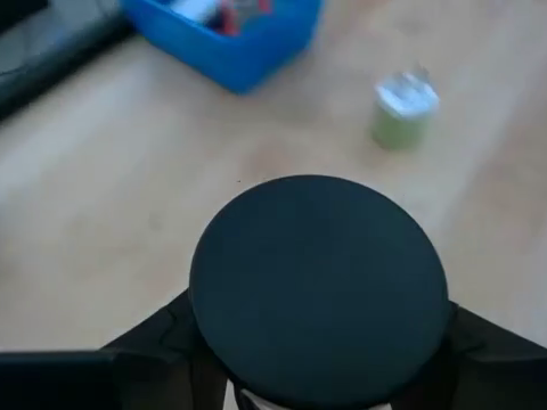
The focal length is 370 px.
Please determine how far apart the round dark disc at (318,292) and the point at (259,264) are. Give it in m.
roughly 0.012 m

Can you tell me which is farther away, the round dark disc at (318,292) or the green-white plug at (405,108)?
the green-white plug

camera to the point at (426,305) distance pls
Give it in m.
roughly 0.066 m

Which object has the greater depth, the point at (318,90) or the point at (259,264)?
the point at (318,90)

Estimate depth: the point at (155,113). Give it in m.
roughly 0.277 m

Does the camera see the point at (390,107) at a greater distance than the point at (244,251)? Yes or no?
yes

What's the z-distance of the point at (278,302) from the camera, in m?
roughly 0.067 m

